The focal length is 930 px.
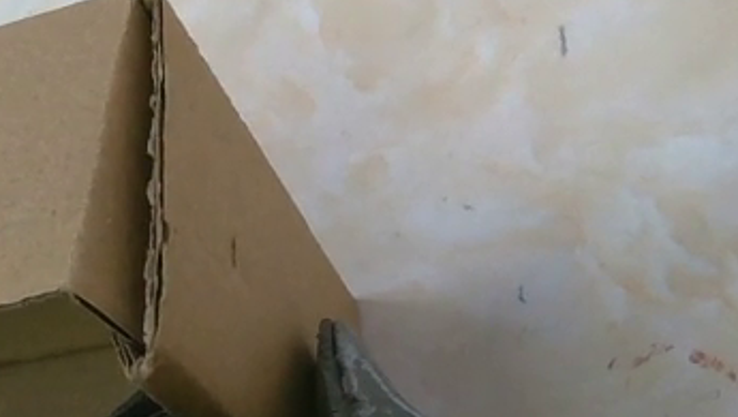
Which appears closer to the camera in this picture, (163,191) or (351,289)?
(163,191)

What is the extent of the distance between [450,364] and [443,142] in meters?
0.048

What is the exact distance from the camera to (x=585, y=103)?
7.31 inches

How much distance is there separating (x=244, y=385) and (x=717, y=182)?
0.325 ft

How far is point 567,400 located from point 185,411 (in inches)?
3.37

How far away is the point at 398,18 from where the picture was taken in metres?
0.213

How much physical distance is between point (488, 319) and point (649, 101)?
0.052 meters

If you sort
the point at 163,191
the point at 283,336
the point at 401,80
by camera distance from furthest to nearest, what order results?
the point at 401,80, the point at 283,336, the point at 163,191

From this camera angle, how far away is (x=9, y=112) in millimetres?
106

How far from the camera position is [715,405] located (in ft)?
0.507

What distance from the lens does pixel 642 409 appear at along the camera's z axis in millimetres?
159

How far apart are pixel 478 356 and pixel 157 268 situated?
0.091m

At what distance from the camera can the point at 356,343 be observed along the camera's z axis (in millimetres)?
135

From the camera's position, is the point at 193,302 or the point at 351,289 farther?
the point at 351,289

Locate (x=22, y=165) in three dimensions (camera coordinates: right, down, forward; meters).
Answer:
(-0.038, -0.005, 0.099)

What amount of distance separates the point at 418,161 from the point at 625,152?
1.65 inches

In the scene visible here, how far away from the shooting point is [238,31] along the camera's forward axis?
0.233 metres

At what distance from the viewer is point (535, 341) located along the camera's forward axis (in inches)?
6.72

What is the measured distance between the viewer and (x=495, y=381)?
0.560ft

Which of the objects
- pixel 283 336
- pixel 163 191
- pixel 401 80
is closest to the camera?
pixel 163 191

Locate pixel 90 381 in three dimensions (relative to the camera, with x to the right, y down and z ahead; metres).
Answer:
(-0.061, 0.038, 0.199)

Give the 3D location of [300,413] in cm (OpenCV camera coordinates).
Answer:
(-1.0, 2.9, 13.2)

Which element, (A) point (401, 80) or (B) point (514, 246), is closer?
(B) point (514, 246)
